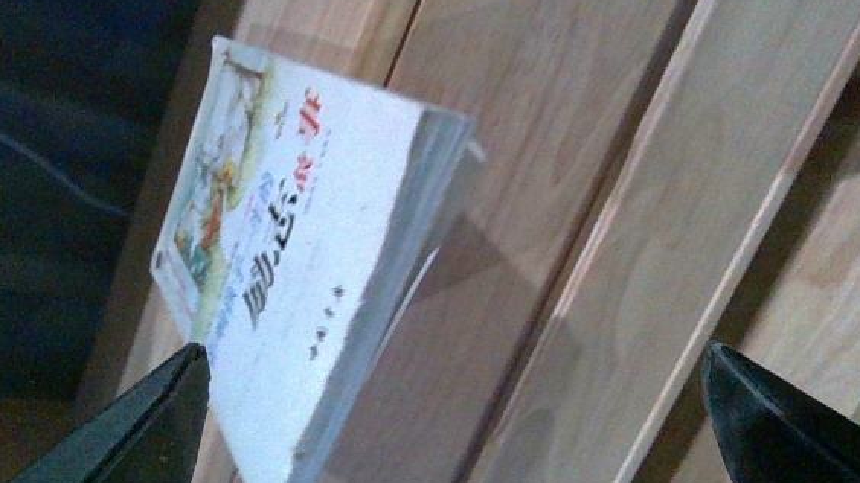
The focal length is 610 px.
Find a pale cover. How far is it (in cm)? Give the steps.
Pixel: (304, 300)
Edges: (232, 456), (353, 81)
Apparent size = sqrt((353 - 232)^2 + (456 - 81)^2) = 394 px
Real size: about 13.4 cm
Depth = focal length * real size / apparent size = 610 * 13.4 / 394 = 20.7 cm
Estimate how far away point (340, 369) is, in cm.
17.3
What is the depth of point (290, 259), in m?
0.205
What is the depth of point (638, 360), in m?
0.411
